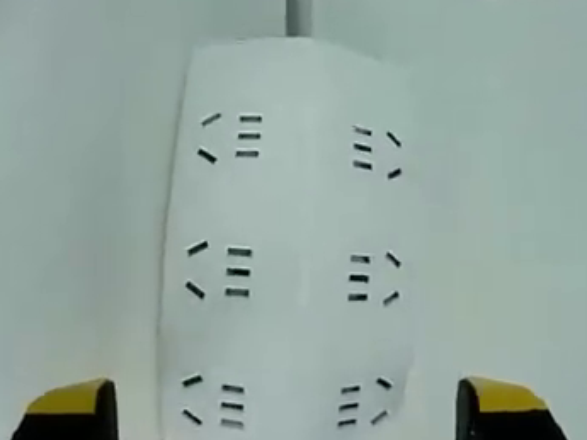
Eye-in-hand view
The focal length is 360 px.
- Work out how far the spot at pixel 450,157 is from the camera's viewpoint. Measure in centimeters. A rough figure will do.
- 16 centimeters.
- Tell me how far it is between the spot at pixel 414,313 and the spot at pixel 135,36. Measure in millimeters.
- 170 millimeters.
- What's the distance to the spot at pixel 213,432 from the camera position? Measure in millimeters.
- 101 millimeters.
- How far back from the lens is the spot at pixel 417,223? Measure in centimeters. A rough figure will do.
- 13 centimeters.
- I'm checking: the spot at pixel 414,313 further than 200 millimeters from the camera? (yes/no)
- No.
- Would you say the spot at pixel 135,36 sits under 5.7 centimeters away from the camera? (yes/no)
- No.
